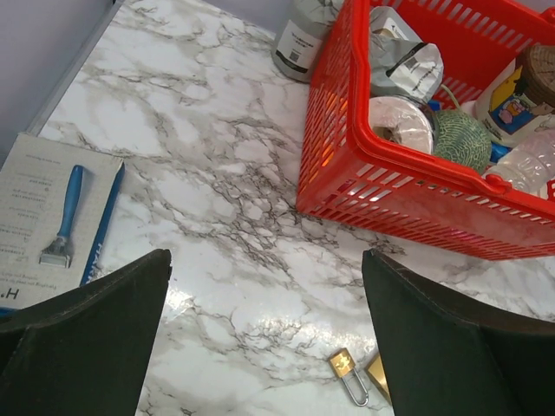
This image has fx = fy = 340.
| lateral correction for the small padlock located at 342,361 | Right |
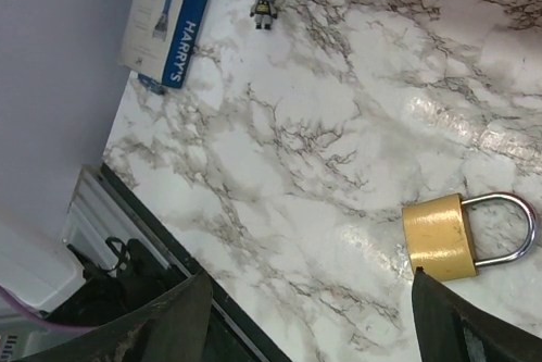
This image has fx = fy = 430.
| lateral correction for the small brass padlock | Right |
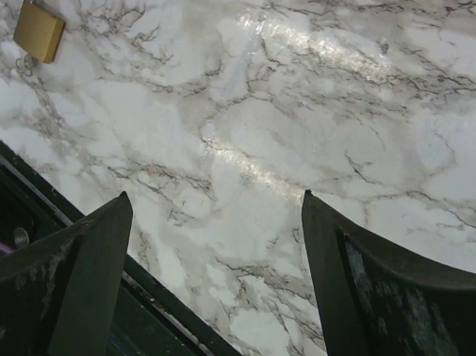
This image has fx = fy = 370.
| lateral correction for the brass padlock | Left |
